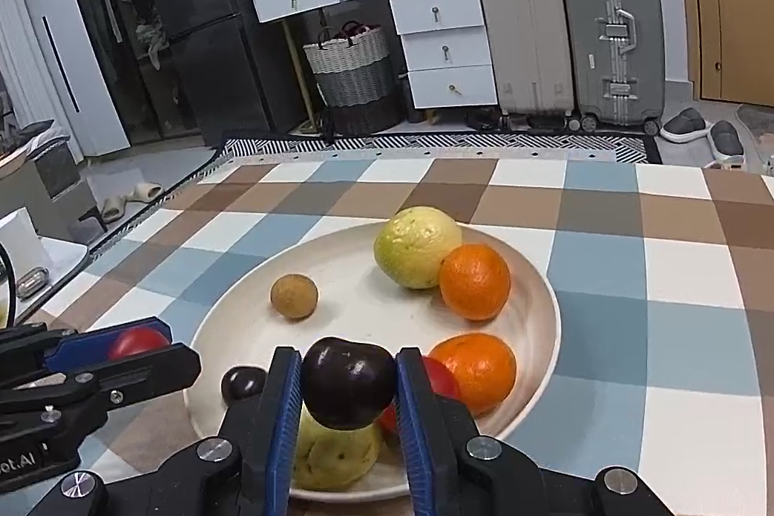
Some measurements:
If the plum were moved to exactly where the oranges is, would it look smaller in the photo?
Yes
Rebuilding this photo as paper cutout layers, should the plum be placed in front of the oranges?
Yes
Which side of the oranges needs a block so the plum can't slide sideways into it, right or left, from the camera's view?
Left
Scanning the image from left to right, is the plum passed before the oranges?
Yes
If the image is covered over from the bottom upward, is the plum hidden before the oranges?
Yes
